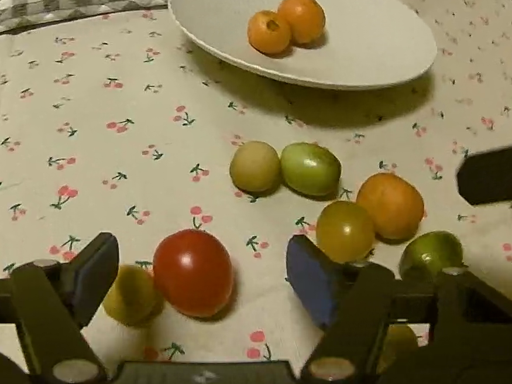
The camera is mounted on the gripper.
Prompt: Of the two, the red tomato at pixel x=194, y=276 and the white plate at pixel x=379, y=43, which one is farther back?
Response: white plate

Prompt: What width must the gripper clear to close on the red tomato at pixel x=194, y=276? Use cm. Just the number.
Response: 3.3

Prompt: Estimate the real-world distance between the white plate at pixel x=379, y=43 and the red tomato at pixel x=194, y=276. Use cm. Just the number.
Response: 26.1

